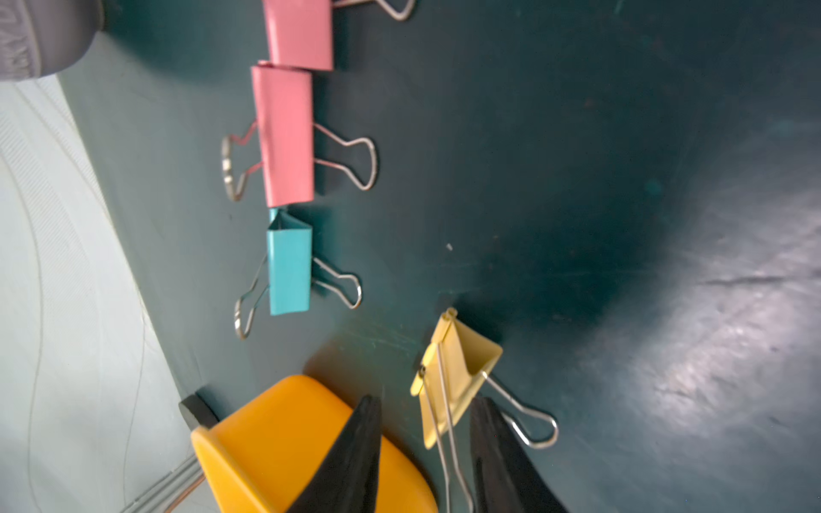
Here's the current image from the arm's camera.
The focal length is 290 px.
Input: Suppose a detector swapped the horizontal pixel positions of the pink clip near (297, 20) and the yellow clip near (471, 353), with x growing rightward. Would the x-value it gives the pink clip near (297, 20) be too small or too large?
Output: too large
Input: From the camera's view, the space between the yellow clip near (471, 353) and the pink clip near (297, 20) lies on which side of the yellow clip near (471, 353), right or left?
Output: left
Input: When a scanner sweeps this picture from top to bottom, does it reach the pink clip near (297, 20) later than the yellow clip near (471, 353)?
Output: no
